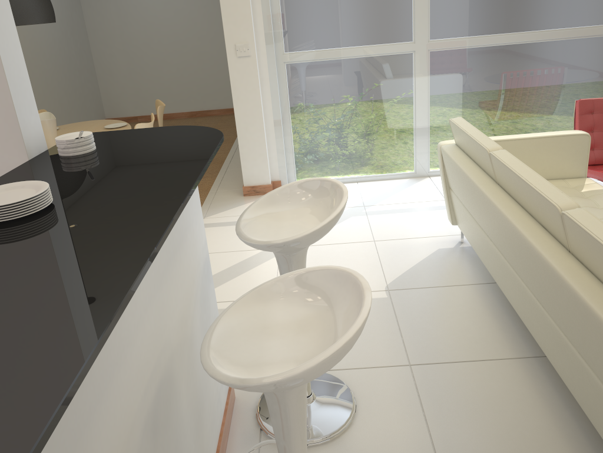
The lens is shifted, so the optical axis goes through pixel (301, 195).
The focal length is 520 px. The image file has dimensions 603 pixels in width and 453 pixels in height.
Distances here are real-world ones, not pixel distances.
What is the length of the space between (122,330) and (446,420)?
1552 mm

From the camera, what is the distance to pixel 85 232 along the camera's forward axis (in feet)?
4.16

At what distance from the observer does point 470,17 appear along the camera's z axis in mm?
4576

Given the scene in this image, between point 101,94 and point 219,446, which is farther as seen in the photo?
point 101,94

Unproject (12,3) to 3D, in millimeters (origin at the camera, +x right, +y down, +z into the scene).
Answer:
(-2090, -1387, 3764)

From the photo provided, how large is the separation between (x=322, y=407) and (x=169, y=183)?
1263mm

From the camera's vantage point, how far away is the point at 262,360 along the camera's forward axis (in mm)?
1259

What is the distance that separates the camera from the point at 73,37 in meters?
8.02

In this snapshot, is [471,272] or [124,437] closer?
[124,437]

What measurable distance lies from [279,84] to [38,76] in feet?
12.9

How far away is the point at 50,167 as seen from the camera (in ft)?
6.12

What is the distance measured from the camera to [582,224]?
5.71 ft

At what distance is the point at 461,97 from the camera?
4.82 m

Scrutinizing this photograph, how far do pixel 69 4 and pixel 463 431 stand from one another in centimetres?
817

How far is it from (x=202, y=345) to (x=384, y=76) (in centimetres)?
386

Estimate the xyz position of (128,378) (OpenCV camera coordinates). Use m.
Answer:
(-0.40, 0.43, 1.21)

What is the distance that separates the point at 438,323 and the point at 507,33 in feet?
9.79

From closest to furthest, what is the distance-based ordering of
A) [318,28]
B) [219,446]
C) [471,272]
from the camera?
[219,446] < [471,272] < [318,28]

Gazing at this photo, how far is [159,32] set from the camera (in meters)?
8.51

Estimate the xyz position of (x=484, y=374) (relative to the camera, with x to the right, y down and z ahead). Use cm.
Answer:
(85, 83, 243)

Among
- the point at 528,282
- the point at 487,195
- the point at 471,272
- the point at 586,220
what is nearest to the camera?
the point at 586,220

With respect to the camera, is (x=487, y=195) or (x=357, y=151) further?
(x=357, y=151)

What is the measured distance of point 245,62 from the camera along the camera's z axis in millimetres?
4566
